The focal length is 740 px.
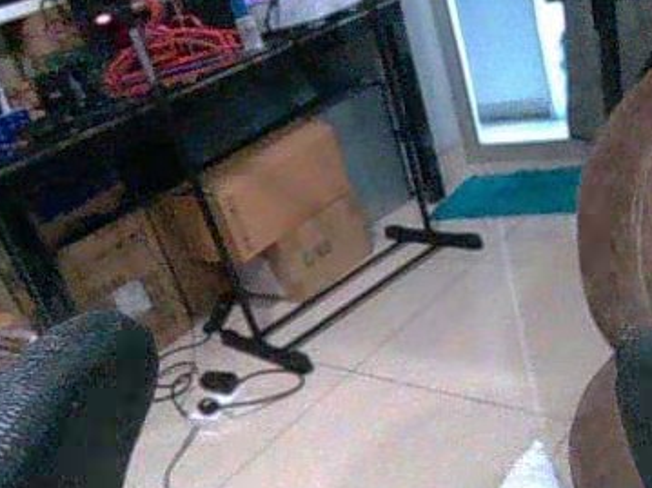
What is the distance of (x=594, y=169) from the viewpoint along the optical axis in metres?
0.759

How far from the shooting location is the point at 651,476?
0.089m

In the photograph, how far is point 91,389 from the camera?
76 mm

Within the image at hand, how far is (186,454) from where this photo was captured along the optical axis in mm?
1461

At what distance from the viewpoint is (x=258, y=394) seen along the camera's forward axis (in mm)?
1594

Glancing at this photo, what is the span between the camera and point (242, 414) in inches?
60.37

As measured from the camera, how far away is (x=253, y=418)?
1.514 m

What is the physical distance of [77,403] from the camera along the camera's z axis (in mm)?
72

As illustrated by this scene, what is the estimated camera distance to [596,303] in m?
0.756
